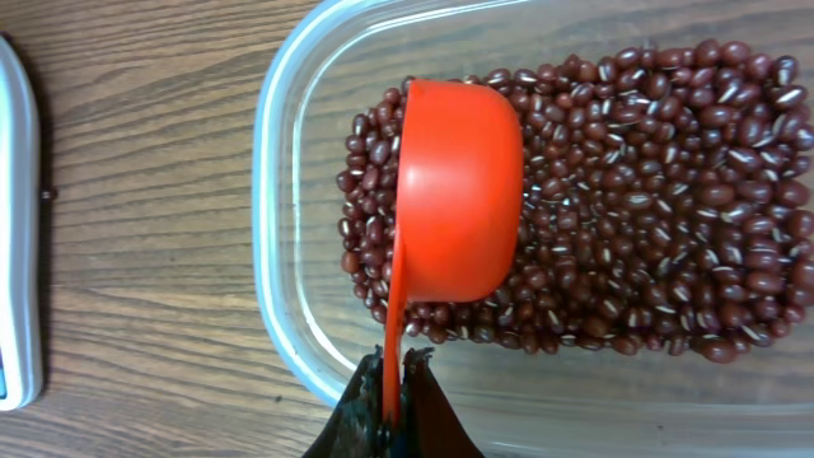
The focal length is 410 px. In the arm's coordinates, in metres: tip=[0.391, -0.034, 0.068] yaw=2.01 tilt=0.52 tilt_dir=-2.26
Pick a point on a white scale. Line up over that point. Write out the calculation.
White scale: pixel (20, 363)
Spot straight below the gripper: (433, 339)
Offset right in the image ≈ -0.219 m
Offset up in the image ≈ -0.033 m
Image right, in the arm's axes = (cos(yaw), sin(yaw)) = (cos(2.01), sin(2.01)) = (-0.425, 0.905)
Image up, in the arm's axes = (-sin(yaw), cos(yaw)) = (-0.905, -0.425)
Move = offset right × image right + offset up × image up = -0.219 × (-0.425, 0.905) + (-0.033) × (-0.905, -0.425) = (0.123, -0.184) m
New position = tip + move = (0.391, -0.034) + (0.123, -0.184) = (0.514, -0.218) m
Distance to move = √(0.123² + (-0.184)²) = 0.221 m
Lined up before moving (within 0.02 m)? 0.221 ≥ 0.02, so no
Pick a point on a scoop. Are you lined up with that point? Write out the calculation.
Scoop: pixel (459, 195)
Spot straight below the gripper: (433, 339)
Offset right in the image ≈ 0.013 m
Offset up in the image ≈ 0.041 m
Image right, in the arm's axes = (cos(yaw), sin(yaw)) = (cos(2.01), sin(2.01)) = (-0.425, 0.905)
Image up, in the arm's axes = (-sin(yaw), cos(yaw)) = (-0.905, -0.425)
Move = offset right × image right + offset up × image up = 0.013 × (-0.425, 0.905) + 0.041 × (-0.905, -0.425) = (-0.043, -0.006) m
New position = tip + move = (0.391, -0.034) + (-0.043, -0.006) = (0.348, -0.040) m
Distance to move = √((-0.043)² + (-0.006)²) = 0.043 m
Lined up (within 0.02 m)? 0.043 ≥ 0.02, so no
